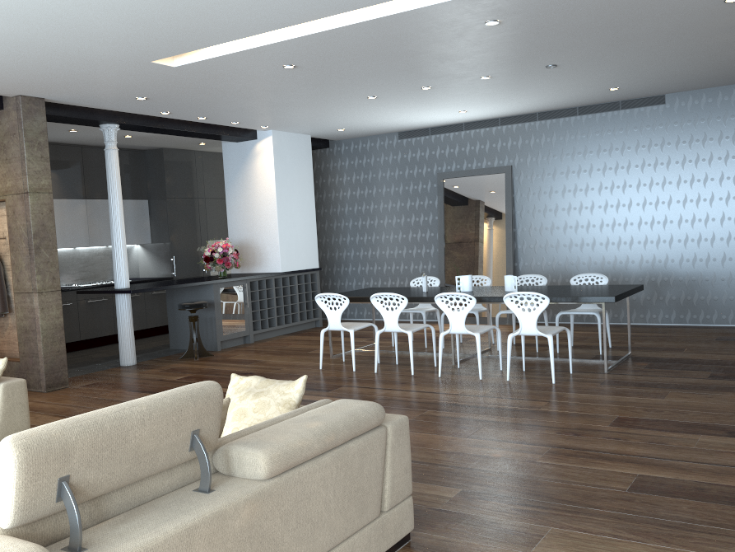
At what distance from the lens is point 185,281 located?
9.69 m

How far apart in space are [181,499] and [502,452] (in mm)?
2661

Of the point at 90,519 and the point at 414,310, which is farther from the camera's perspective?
the point at 414,310

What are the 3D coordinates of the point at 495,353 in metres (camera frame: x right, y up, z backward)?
(1.43, -0.87, -8.18)

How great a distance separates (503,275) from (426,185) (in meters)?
1.89

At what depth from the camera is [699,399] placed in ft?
18.4

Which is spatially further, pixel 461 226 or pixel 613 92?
pixel 461 226

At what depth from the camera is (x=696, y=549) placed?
310 centimetres

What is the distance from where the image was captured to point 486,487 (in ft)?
13.1

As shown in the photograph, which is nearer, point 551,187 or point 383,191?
point 551,187

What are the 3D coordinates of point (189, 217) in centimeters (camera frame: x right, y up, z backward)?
(-297, 98, -1223)

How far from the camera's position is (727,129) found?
9.02m

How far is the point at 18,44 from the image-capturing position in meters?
5.53

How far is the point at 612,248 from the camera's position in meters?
9.88

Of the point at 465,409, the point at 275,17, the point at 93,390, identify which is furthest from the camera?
the point at 93,390

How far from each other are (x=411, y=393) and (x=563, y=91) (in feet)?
14.6

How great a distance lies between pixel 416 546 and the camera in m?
3.30

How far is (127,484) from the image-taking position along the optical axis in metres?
2.30

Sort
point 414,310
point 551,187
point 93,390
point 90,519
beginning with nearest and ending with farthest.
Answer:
point 90,519
point 93,390
point 414,310
point 551,187

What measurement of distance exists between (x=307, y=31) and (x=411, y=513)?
3868 millimetres

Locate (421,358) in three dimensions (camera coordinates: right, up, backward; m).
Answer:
(0.61, -0.92, -8.14)

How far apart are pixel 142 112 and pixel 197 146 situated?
326 cm

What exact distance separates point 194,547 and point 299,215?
9.03 meters
